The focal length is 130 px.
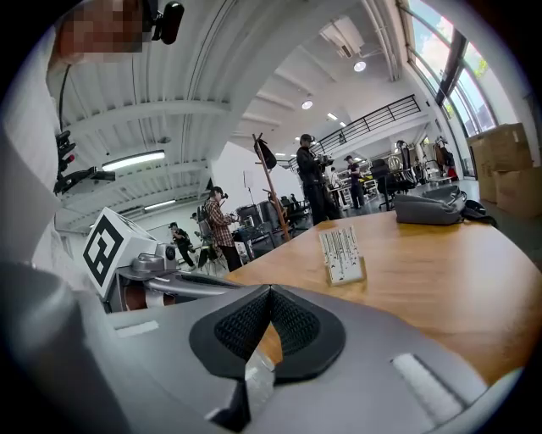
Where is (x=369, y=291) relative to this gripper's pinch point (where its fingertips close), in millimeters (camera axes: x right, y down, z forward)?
(227, 108, 117)

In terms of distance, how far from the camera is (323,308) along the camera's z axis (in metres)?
0.06

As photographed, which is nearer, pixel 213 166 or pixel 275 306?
pixel 275 306

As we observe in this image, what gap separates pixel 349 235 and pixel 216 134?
2859 millimetres

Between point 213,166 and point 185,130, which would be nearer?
point 185,130

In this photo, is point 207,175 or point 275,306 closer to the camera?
point 275,306

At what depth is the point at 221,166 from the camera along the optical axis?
3.00m

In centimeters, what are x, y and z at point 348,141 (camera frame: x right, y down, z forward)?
(351.9, -358.8, 482.7)

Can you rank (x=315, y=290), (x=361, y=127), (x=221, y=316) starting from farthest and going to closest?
(x=361, y=127)
(x=315, y=290)
(x=221, y=316)

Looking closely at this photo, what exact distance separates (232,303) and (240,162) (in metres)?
3.78

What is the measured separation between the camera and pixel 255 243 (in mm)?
2924

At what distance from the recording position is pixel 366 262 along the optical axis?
32.9 centimetres

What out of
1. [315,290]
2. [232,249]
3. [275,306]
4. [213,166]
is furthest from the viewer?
[213,166]

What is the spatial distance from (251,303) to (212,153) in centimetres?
331.6

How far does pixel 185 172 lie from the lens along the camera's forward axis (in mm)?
3251

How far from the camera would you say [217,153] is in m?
2.65

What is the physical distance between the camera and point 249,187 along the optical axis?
10.151ft

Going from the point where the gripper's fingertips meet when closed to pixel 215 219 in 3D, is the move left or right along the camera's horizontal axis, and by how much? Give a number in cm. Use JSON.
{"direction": "left", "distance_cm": 76.7}

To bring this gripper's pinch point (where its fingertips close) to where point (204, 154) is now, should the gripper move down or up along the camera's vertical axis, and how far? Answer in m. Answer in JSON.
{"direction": "up", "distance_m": 1.706}

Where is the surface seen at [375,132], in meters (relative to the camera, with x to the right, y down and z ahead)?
(4.265, -3.563, 3.796)

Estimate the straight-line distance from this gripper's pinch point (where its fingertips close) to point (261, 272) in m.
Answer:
0.45

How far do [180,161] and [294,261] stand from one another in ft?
11.90

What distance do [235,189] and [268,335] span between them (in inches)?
125.91

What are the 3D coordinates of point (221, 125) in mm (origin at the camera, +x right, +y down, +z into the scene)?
(-913, -1699, 1940)

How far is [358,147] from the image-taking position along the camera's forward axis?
4660mm

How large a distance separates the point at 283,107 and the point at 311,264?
6.37m

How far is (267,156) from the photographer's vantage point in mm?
1133
